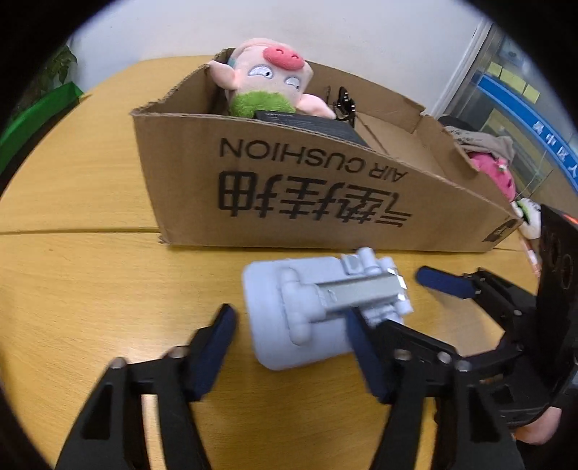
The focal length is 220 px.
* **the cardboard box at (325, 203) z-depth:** 12.4 cm
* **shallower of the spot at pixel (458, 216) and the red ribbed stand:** no red ribbed stand in this image
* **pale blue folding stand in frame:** yes
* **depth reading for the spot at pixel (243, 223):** 12.8 cm
